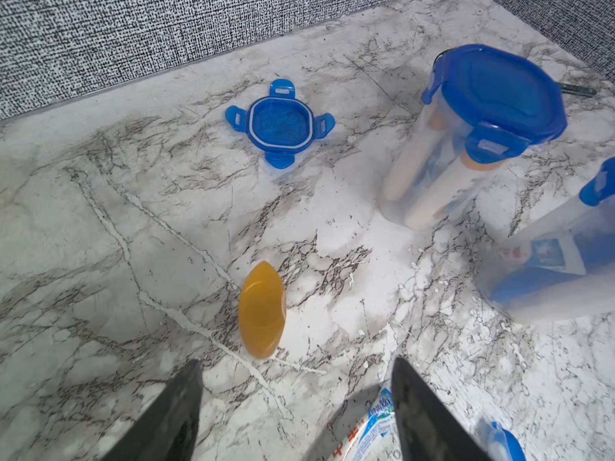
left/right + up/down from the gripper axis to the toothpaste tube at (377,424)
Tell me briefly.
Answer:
You'd move 2.4 in to the right and 5.3 in down.
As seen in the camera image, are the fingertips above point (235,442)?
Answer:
Yes.
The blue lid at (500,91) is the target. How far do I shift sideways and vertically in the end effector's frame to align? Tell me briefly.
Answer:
Shift 5.4 in to the right and 2.7 in up.
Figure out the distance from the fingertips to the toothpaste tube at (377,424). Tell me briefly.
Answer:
roughly 6.2 in
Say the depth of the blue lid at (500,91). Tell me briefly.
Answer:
Approximately 7.4 in.
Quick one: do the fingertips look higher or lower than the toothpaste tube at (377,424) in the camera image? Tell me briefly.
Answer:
The fingertips are higher in the camera image.
